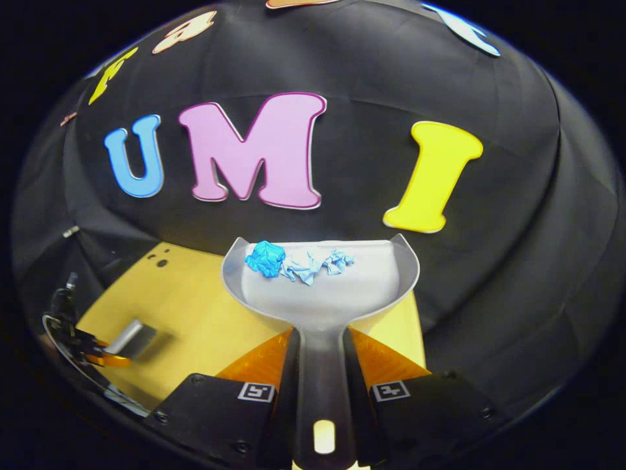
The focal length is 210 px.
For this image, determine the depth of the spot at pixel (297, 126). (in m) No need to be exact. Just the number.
0.35
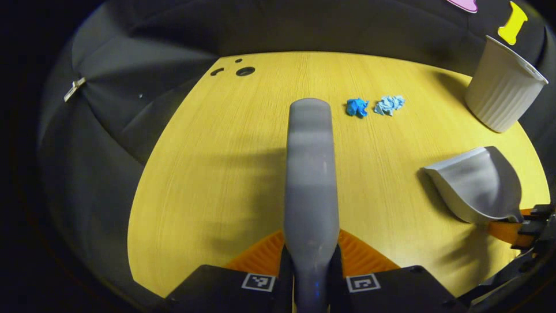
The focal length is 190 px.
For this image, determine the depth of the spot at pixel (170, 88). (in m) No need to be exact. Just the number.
0.52
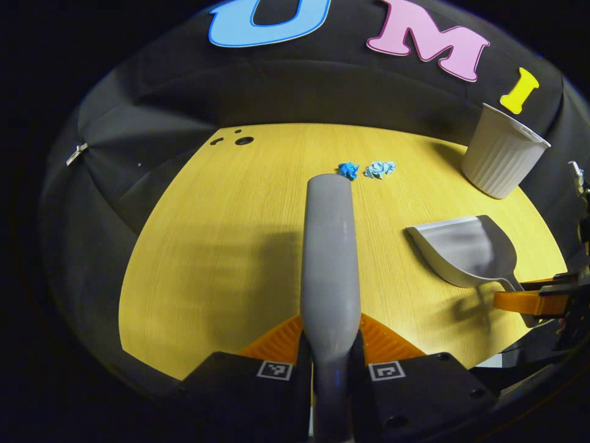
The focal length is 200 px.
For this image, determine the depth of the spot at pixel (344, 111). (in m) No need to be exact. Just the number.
0.49
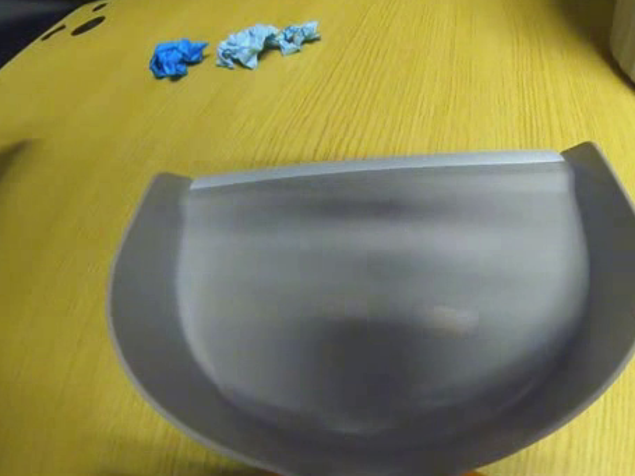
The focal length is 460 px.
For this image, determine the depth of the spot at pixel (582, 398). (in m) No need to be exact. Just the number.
0.11
